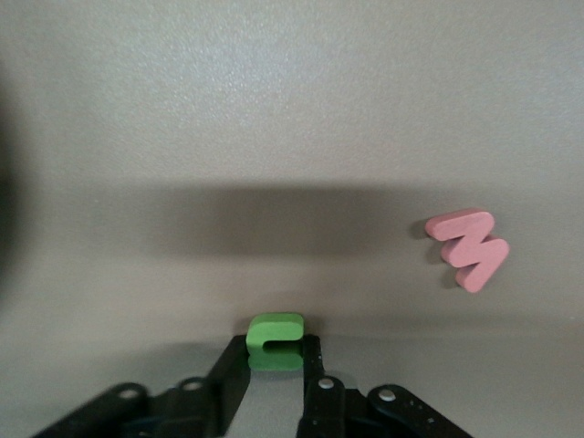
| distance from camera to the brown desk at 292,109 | 133 millimetres |
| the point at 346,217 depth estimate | 144 millimetres |
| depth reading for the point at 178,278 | 145 millimetres |
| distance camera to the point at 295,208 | 142 millimetres |
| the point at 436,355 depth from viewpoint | 161 millimetres |
